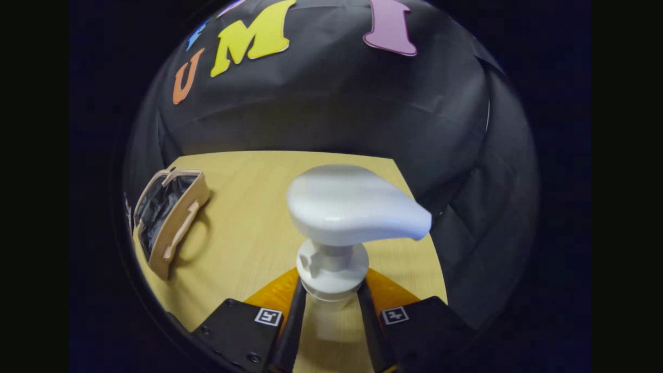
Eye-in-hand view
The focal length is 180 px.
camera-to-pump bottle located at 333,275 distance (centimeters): 9.3
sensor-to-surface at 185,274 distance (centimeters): 18.6
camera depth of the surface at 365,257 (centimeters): 10.7
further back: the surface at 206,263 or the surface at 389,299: surface at 206,263
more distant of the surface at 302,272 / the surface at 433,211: surface at 433,211
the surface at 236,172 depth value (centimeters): 44.8
